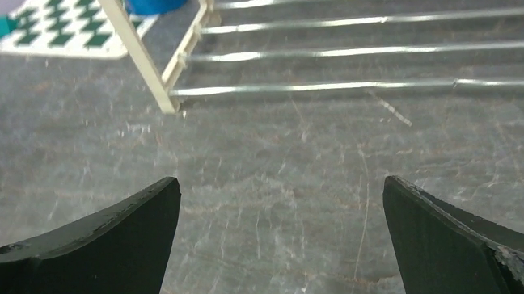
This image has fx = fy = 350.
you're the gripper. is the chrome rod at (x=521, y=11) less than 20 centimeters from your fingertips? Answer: no
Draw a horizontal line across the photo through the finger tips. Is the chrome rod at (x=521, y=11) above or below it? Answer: above
